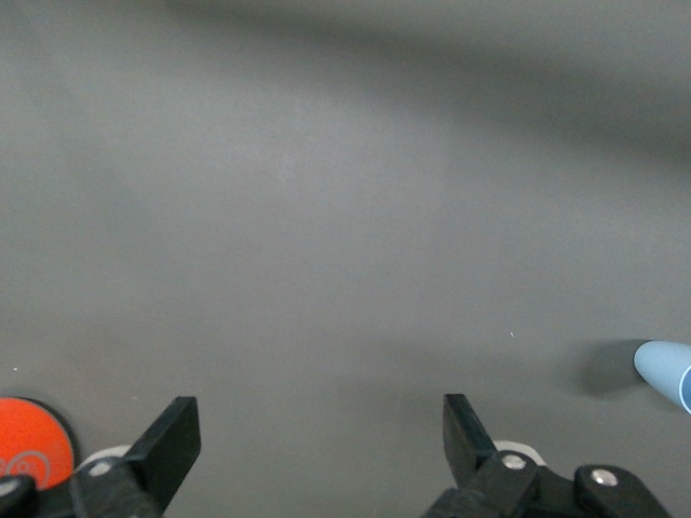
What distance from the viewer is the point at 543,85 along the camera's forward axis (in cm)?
54.5

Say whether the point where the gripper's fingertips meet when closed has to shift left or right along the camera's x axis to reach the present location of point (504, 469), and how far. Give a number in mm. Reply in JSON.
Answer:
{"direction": "right", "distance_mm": 49}

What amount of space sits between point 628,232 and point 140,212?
26.39 inches

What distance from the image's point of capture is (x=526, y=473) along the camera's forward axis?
100mm

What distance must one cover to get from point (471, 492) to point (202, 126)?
1.916ft

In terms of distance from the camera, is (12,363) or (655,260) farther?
(12,363)

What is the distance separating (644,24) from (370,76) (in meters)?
0.354

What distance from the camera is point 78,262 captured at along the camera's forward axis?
59.9 centimetres

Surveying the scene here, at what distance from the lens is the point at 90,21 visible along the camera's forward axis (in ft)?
1.858

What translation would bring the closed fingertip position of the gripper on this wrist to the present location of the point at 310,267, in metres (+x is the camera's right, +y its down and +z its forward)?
(-0.043, -0.057, 0.418)

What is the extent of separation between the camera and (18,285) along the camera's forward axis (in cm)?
60.6

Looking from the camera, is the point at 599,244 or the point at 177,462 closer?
the point at 177,462

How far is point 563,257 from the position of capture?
56.4 centimetres

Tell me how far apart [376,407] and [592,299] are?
1.093 feet

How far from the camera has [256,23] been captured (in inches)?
21.88

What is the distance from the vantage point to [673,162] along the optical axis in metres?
0.546

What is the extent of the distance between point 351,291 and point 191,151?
11.57 inches

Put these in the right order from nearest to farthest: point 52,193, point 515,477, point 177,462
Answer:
point 515,477, point 177,462, point 52,193

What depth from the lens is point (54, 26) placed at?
0.570m

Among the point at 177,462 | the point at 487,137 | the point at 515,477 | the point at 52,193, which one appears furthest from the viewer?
the point at 52,193

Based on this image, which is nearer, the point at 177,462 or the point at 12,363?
the point at 177,462

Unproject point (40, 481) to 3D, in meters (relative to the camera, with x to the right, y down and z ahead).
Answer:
(-0.415, 0.294, 0.559)

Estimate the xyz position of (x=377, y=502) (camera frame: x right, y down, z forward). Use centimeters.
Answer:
(4.2, 35.0, 60.9)

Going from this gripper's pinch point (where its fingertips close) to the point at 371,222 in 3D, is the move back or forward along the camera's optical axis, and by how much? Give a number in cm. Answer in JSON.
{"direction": "forward", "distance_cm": 40.8}

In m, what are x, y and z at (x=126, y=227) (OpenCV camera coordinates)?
(-0.315, -0.052, 0.590)

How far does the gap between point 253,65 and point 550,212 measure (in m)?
0.446

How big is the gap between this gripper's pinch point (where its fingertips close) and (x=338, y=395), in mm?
451
